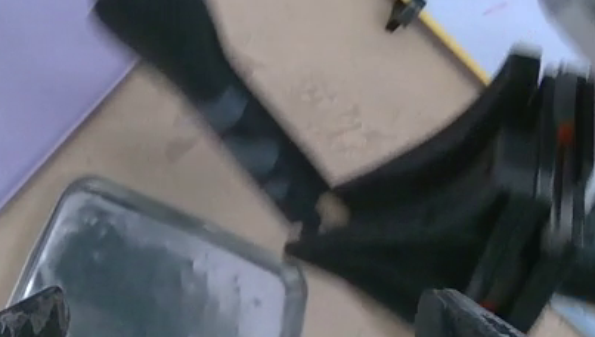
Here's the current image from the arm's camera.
Q: Camera-wise, the surface at (502, 212) or the surface at (549, 42), which is closer? Tell me briefly.
A: The surface at (502, 212) is closer to the camera.
Q: Please tell me the depth of the surface at (569, 215) as seen from the camera. Tell me briefly.
A: It's 0.191 m away.
Q: Need the closer of the surface at (177, 184) and the surface at (40, 234) to the camera. Tell me briefly.
A: Should be the surface at (40, 234).
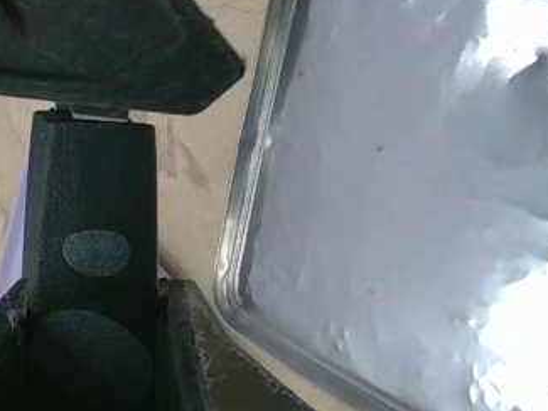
Q: Camera-wise, the surface at (209, 243) or the surface at (366, 236), which is closer? Tell me briefly.
A: The surface at (366, 236) is closer to the camera.
Q: Please tell me the depth of the surface at (21, 373) as seen from the camera. Tell me briefly.
A: It's 0.096 m away.
Q: Need the closer of the surface at (385, 145) and the surface at (182, 2) to the camera. Tell me briefly.
A: Should be the surface at (182, 2).
